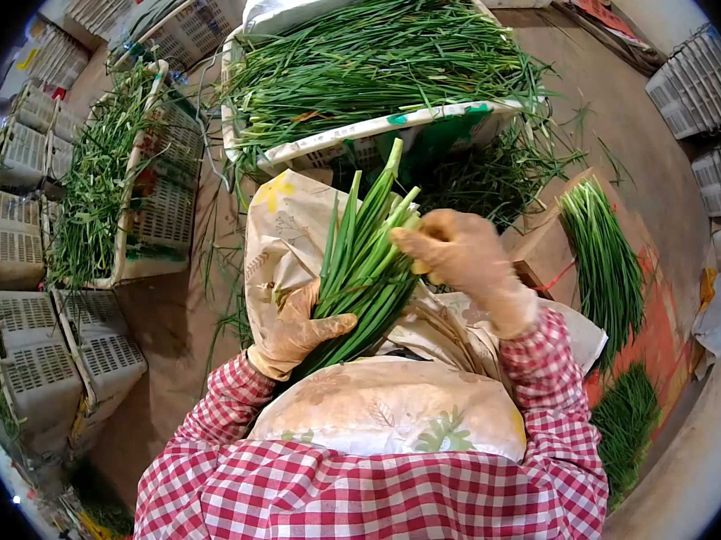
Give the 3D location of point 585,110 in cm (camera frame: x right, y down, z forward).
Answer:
(95.4, -69.1, 73.6)

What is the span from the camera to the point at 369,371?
0.26 metres

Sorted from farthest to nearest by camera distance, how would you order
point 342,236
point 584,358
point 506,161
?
point 506,161 > point 584,358 > point 342,236

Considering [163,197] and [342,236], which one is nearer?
[342,236]

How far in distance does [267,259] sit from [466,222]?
0.831ft

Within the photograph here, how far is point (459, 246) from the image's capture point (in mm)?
227

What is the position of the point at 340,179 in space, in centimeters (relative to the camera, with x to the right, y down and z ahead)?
(-4.4, -19.5, 57.3)

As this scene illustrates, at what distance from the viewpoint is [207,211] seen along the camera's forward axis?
0.82 m

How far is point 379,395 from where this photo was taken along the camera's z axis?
209 millimetres

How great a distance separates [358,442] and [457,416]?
80 millimetres

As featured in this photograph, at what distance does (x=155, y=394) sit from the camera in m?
0.85

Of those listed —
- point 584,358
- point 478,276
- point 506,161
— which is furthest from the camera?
point 506,161

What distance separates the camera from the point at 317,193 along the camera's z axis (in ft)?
1.30

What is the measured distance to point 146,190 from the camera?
0.55 m

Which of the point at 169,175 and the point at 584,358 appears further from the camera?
the point at 169,175

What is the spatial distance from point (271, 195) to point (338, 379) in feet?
0.85

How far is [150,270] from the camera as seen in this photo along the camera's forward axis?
623mm

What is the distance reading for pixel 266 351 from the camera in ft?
0.95

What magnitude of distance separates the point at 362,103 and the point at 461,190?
37.9 centimetres

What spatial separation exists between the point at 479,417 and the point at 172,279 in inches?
38.17

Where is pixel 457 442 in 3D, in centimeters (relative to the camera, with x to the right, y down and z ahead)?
(7.6, 13.7, 17.8)

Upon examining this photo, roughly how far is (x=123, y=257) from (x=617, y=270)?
3.694ft
